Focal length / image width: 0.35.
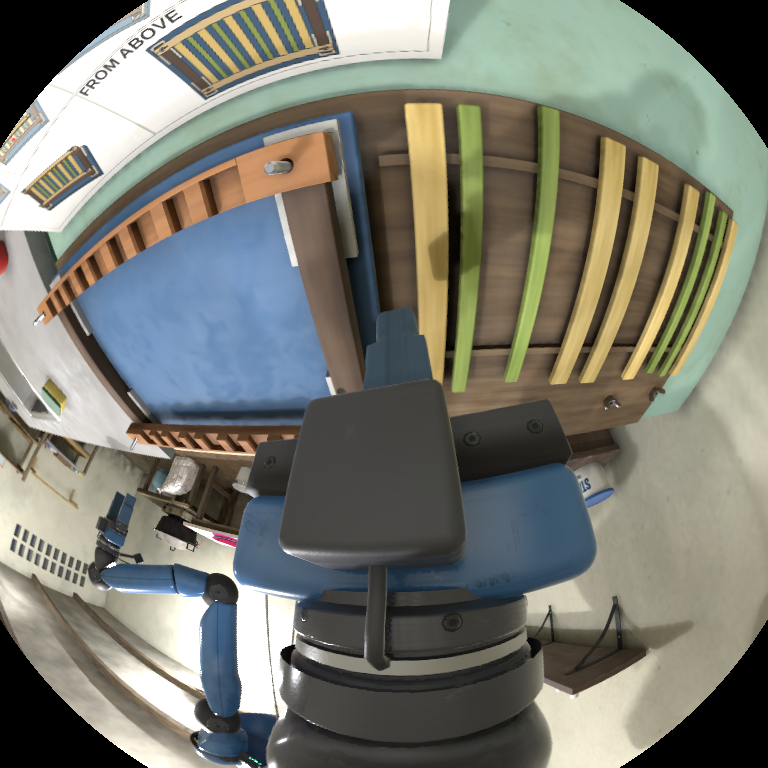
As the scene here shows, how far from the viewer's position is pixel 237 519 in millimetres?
2600

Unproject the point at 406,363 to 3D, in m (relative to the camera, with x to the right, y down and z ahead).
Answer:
(0.009, -0.008, 0.110)

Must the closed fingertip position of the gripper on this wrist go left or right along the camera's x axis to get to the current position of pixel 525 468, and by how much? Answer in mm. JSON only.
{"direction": "right", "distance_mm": 26}

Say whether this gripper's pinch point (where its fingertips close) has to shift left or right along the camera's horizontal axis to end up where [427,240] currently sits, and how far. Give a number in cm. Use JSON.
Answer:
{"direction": "right", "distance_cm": 1.9}

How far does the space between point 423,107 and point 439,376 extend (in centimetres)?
21.3

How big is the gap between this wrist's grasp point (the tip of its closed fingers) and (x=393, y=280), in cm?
6.2

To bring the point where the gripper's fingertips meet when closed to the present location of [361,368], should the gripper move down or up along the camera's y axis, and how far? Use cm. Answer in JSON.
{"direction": "down", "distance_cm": 1.9}

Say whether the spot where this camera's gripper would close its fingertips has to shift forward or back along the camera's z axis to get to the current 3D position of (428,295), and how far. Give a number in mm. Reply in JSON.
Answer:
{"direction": "forward", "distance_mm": 32}

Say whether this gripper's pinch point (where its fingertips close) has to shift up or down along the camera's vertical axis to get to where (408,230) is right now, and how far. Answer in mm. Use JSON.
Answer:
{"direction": "up", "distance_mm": 75}

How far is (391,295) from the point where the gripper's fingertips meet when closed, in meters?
0.062

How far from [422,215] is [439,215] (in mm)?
11

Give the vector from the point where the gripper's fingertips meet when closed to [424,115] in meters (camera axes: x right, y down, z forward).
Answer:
(0.014, -0.122, -0.055)

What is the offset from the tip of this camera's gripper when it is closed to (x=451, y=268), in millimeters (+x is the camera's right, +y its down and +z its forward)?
(41, -55, 31)

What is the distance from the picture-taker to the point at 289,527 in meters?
0.039

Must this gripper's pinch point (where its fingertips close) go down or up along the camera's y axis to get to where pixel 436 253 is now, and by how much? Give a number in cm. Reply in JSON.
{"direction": "up", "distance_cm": 5.6}

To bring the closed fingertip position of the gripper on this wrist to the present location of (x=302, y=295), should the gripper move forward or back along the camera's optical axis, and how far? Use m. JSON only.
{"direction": "forward", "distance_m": 0.030}

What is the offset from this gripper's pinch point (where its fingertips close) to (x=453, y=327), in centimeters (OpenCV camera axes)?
(5.0, -1.7, 6.8)

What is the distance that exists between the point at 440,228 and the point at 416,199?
0.97 inches

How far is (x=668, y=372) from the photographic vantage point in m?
0.246

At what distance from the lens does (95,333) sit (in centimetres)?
19.3
